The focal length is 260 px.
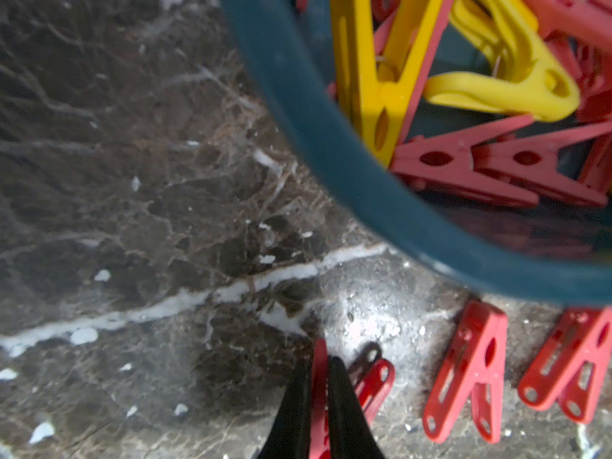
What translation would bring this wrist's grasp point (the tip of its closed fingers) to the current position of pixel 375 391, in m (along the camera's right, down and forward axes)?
(0.023, 0.011, 0.005)

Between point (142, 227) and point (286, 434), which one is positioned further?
point (142, 227)

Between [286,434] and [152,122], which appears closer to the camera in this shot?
[286,434]

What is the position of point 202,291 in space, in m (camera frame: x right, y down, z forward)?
(-0.037, 0.020, 0.094)

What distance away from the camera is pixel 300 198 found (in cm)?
9.4

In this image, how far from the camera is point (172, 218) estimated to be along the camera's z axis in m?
0.089

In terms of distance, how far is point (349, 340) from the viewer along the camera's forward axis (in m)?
0.104

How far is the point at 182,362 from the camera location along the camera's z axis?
97mm

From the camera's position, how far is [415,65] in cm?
6.8

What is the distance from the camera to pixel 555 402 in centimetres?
12.2

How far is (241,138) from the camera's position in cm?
8.8

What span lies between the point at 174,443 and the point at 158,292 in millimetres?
56

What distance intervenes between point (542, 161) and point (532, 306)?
0.210 ft

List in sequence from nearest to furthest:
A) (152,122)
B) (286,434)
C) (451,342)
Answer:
(286,434) → (152,122) → (451,342)

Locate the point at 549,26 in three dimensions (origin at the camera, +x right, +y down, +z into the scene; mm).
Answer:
(79, -62, 79)

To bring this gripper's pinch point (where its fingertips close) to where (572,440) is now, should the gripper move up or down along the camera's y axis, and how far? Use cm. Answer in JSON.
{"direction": "down", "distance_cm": 5.1}

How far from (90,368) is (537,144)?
0.171m

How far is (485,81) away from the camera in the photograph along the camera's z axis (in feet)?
0.246

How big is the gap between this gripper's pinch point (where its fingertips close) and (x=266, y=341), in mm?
21

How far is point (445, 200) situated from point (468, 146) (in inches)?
0.69

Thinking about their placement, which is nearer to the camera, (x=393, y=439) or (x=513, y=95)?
(x=513, y=95)

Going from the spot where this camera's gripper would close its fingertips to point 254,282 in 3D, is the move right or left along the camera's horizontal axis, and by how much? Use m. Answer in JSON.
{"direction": "left", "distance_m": 0.022}

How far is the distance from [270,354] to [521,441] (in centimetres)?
13.0

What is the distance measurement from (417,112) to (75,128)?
0.112m

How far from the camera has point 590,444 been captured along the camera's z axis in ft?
0.422

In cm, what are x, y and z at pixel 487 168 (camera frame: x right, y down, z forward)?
(6.2, -2.0, 8.5)

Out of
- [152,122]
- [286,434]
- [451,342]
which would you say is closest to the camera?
[286,434]
